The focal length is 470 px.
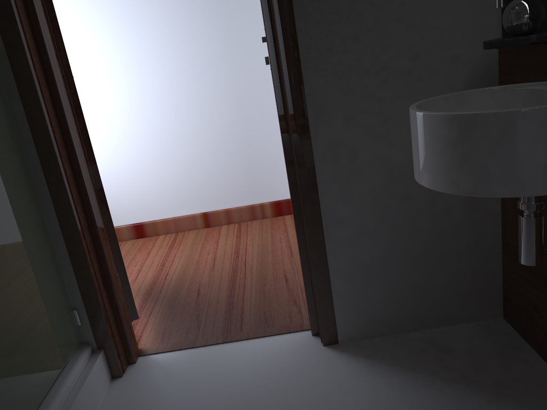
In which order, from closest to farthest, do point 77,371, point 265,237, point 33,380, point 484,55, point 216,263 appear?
1. point 33,380
2. point 484,55
3. point 77,371
4. point 216,263
5. point 265,237

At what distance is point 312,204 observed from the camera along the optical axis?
62.1 inches

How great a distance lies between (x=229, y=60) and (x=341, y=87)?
1.65 m

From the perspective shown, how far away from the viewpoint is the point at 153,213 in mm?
3226

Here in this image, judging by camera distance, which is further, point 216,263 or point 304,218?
point 216,263

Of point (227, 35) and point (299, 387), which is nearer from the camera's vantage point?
point (299, 387)

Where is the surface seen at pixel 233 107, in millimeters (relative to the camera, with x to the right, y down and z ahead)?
(-255, -625, 3037)

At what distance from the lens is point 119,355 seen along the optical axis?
5.74 feet

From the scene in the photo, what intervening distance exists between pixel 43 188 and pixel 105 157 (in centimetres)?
163

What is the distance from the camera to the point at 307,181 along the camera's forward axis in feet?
5.10

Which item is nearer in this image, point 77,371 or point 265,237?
point 77,371

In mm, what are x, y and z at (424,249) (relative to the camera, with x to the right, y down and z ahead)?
(522, 152, 1639)

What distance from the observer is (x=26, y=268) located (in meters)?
1.41

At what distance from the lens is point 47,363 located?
4.73 feet

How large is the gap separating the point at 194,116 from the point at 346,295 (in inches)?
71.0

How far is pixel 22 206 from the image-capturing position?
1.44 meters

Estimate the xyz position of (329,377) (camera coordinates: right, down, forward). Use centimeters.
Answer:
(19, 57, 156)

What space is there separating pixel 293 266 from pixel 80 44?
1888mm

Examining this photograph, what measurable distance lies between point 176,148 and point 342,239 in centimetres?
179

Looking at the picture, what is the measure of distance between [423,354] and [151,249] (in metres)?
1.93

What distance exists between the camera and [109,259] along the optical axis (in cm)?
172

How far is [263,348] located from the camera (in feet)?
5.85

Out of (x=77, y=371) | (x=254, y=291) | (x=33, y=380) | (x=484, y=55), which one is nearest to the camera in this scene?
(x=33, y=380)
